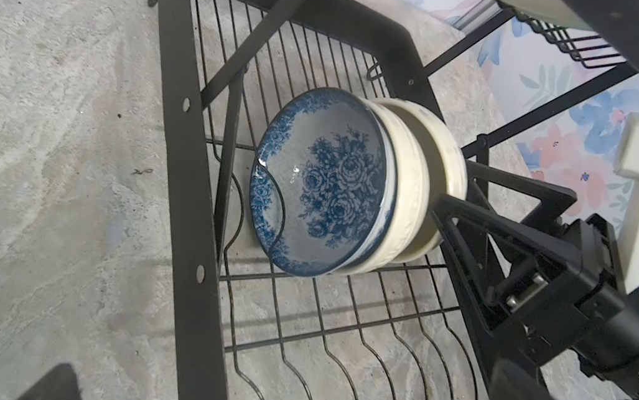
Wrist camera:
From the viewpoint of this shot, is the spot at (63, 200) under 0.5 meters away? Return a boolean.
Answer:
True
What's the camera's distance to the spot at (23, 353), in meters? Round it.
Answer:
0.20 meters.
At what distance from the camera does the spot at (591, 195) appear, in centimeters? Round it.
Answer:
72 centimeters.
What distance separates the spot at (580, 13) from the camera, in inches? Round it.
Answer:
6 inches.
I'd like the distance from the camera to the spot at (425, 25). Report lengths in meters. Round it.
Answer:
0.69 meters.
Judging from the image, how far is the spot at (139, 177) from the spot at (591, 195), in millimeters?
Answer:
714 millimeters.
